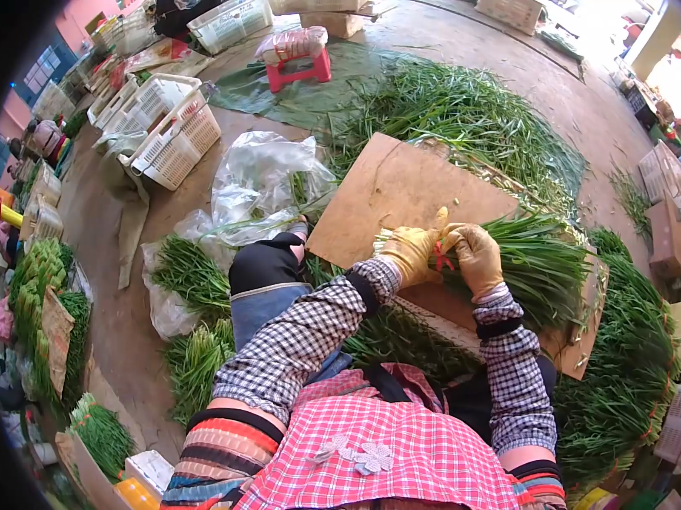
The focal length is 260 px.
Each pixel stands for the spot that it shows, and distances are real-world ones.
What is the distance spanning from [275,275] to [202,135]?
3.408ft

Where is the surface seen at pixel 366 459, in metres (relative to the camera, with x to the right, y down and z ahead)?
(0.017, 0.170, 0.168)

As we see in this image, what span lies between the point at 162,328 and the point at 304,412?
0.957 metres

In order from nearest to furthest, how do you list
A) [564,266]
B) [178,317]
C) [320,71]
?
[564,266], [178,317], [320,71]

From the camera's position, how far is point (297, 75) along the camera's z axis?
1208 millimetres

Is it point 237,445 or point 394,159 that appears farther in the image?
point 394,159

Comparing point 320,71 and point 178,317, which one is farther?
point 320,71

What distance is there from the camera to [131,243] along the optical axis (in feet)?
3.394

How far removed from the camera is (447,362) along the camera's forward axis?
0.772 meters

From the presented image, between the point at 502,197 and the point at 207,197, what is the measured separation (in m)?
1.153

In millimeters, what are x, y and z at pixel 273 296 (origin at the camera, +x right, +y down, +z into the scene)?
(-116, 70, 436)

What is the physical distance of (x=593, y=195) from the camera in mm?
964

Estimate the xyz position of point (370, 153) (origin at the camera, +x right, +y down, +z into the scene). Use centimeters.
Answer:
(6.6, -23.9, 58.2)

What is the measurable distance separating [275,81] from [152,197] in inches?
36.28

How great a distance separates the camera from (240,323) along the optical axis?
432 millimetres

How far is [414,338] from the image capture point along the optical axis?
739mm

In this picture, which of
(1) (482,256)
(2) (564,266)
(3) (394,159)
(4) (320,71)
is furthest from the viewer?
(4) (320,71)

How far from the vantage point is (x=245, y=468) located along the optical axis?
14.1 cm

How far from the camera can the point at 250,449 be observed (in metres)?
0.160

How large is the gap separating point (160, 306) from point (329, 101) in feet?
4.102

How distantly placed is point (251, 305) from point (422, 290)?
31.9 cm

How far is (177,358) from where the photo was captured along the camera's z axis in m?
0.937

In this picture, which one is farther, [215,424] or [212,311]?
[212,311]
